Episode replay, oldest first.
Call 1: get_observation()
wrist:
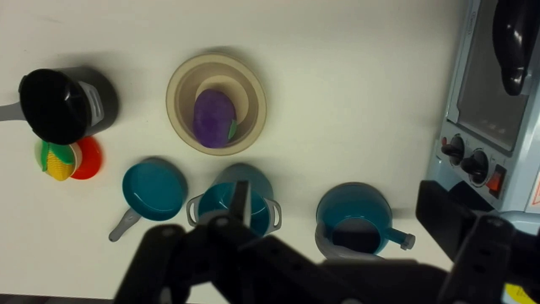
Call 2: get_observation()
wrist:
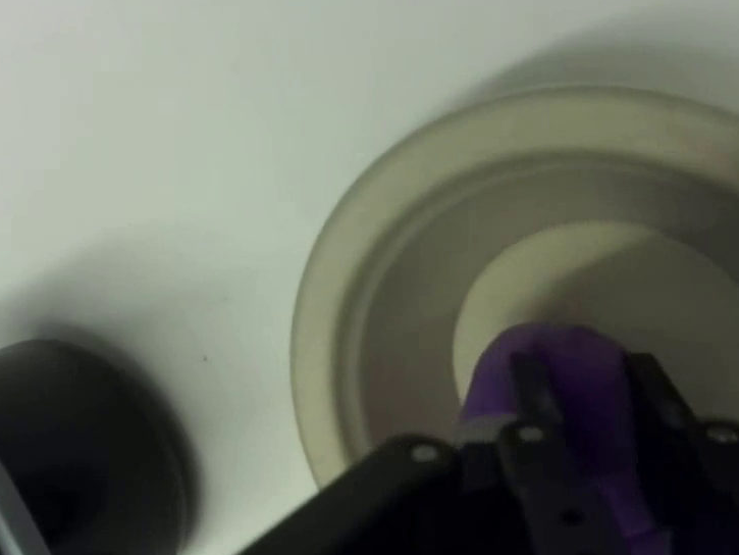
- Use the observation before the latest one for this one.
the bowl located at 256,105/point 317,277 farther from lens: the bowl located at 256,105
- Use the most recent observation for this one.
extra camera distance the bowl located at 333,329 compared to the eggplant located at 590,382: 36 millimetres
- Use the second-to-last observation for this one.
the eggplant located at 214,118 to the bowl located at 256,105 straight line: 69 millimetres
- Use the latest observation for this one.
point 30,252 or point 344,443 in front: point 344,443
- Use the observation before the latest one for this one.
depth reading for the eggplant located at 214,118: 445 millimetres
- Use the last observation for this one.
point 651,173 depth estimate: 162 millimetres
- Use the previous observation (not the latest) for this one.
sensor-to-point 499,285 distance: 79 millimetres
